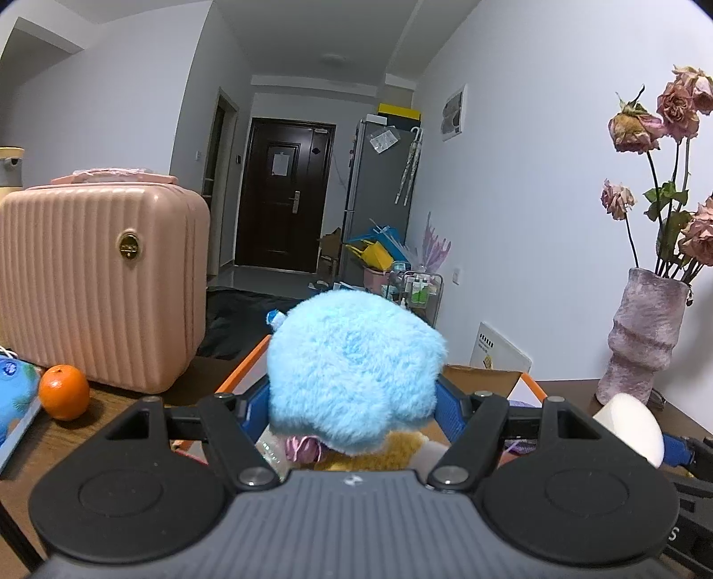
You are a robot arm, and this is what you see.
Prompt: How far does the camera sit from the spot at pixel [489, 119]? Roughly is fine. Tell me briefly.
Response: 5 feet, roughly.

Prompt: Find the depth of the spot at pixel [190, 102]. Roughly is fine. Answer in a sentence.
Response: Its depth is about 7 feet.

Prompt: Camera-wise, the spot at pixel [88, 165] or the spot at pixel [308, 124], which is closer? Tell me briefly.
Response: Going with the spot at pixel [88, 165].

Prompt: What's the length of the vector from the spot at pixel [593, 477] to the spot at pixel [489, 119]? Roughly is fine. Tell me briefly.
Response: Roughly 6 feet.

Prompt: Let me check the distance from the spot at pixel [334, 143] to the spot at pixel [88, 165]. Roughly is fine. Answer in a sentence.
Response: I get 10 feet.

